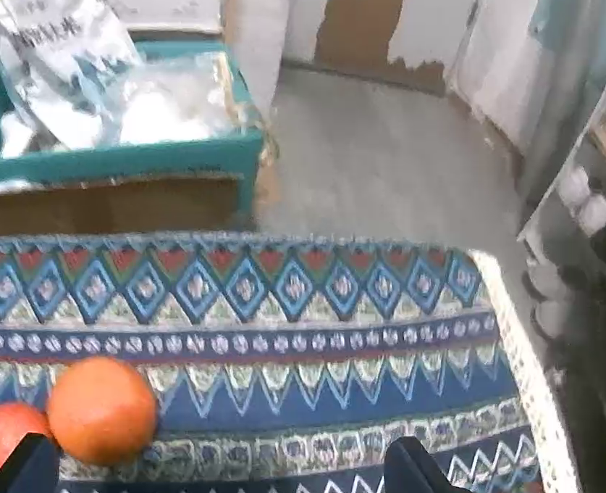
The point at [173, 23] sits 64 cm from the camera.
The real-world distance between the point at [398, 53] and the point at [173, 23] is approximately 119 cm.
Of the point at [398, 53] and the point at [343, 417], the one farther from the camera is the point at [398, 53].
